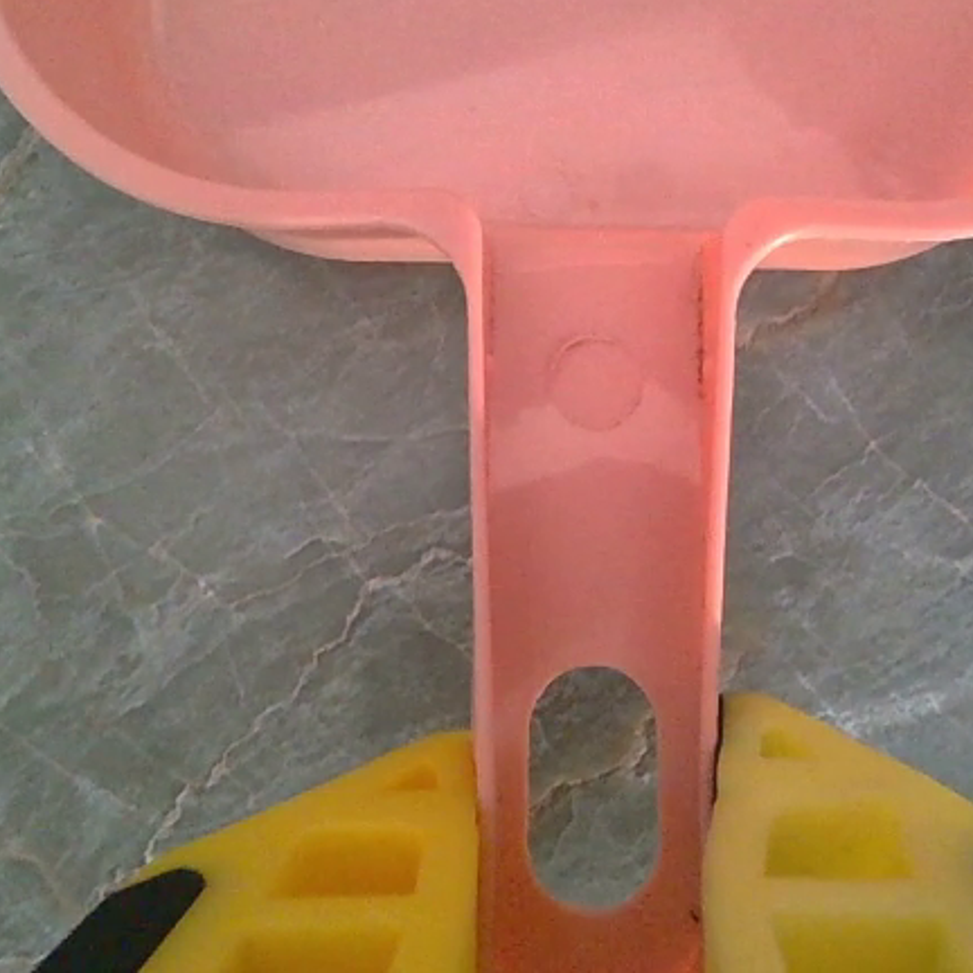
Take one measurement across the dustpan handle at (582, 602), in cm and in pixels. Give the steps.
Physical size ≈ 2.3 cm
Endpoints: (476, 602), (719, 602)
Size in the image = 719 - 476 = 243 px
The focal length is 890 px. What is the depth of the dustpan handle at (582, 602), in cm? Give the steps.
Distance = focal length × physical size / size in the image = 890 × 2.3 / 243 = 8.4 cm
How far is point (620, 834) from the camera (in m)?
0.12
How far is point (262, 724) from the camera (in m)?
0.12
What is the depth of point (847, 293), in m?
0.12
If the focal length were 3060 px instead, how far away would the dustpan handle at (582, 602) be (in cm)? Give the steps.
Distance = focal length × physical size / size in the image = 3060 × 2.3 / 243 = 29.0 cm
